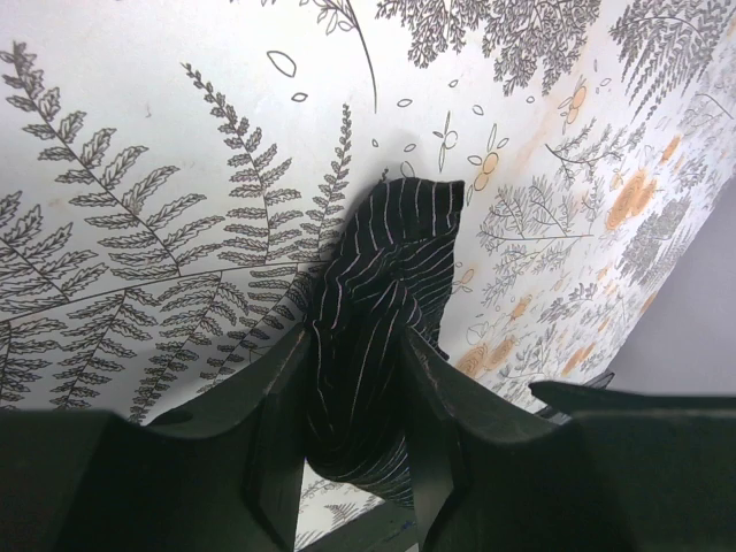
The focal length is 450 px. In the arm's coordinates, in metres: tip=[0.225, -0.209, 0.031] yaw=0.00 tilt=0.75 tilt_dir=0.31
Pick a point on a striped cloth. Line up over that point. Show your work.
Striped cloth: at (386, 282)
Going straight down, the gripper lands at: (354, 334)
Gap right in the picture ≈ 0.013 m
Gap up in the picture ≈ 0.015 m
Picture right, in the arm's axes = (cos(yaw), sin(yaw)) = (cos(0.00), sin(0.00)) = (1.000, 0.000)
Picture up, in the arm's axes = (-sin(yaw), cos(yaw)) = (0.000, 1.000)
Move = gap right · picture right + gap up · picture up = 0.013 · (1.000, 0.000) + 0.015 · (0.000, 1.000) = (0.013, 0.015) m
New position = tip + move = (0.225, -0.209) + (0.013, 0.015) = (0.238, -0.194) m
Length of the move = √(0.013² + 0.015²) = 0.01985 m
Lined up to begin with (within 0.02 m)? 0.01985 < 0.02, so yes
